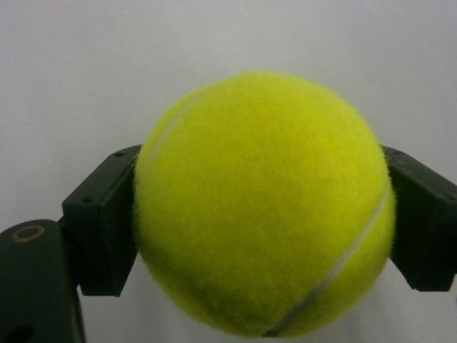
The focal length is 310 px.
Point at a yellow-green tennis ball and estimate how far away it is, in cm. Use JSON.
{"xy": [264, 200], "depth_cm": 6.5}
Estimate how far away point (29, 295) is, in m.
0.05
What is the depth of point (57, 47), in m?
0.13
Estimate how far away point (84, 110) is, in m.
0.13
